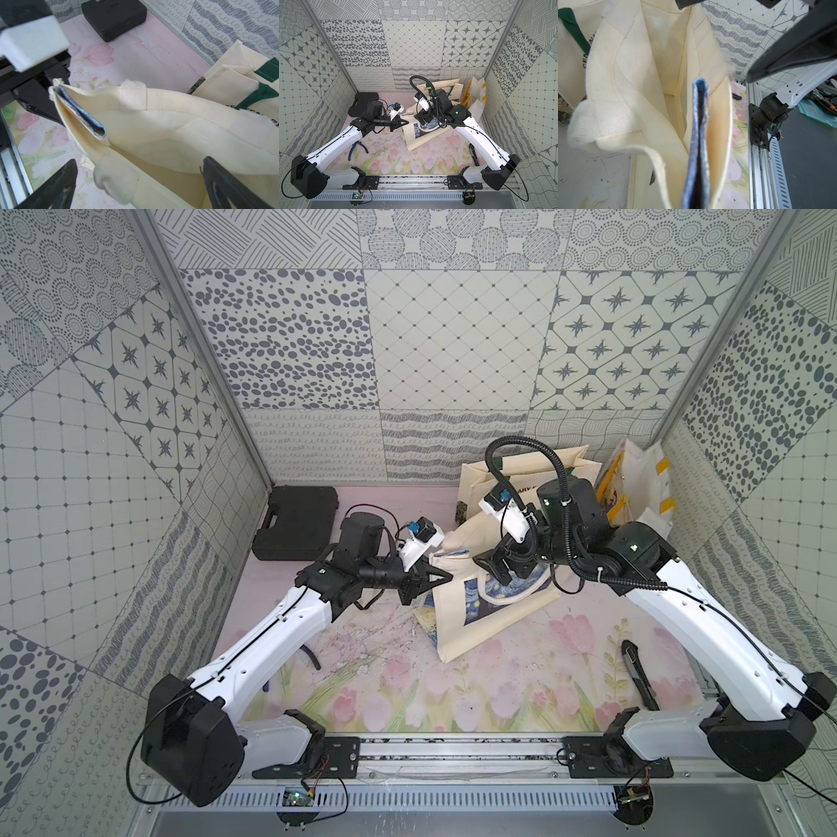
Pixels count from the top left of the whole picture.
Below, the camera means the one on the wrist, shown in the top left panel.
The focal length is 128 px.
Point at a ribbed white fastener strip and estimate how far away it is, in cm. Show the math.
Pixel: (134, 97)
Edge pixels: (121, 94), (146, 94)
Size in pixels = 146 - 121 = 25 px
Actual size: about 3.6 cm
Distance from the camera = focal length * actual size / size in pixels = 128 * 3.6 / 25 = 18.4 cm
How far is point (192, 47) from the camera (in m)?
0.58
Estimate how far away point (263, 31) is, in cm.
37.5
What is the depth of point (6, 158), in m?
0.36
